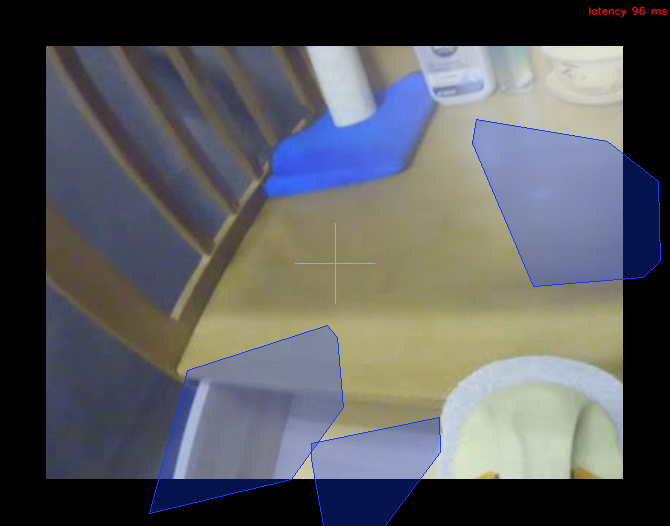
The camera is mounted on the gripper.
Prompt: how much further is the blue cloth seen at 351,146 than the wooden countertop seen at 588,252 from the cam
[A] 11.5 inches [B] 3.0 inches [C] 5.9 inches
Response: C

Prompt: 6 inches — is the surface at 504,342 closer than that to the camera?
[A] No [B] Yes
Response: A

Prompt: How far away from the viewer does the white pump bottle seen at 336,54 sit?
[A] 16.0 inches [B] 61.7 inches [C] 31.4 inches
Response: A

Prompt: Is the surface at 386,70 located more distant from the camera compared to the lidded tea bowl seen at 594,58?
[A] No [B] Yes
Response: B

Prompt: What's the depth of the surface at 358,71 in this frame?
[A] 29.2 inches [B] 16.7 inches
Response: B

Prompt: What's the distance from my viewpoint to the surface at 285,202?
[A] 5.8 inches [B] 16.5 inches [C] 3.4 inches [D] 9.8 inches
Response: B

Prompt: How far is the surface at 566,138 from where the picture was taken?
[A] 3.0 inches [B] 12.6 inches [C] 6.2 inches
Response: B

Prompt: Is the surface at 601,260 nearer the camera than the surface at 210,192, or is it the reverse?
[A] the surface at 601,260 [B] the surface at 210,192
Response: A

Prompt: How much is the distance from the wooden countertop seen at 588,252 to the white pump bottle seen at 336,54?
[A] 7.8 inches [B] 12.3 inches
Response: B

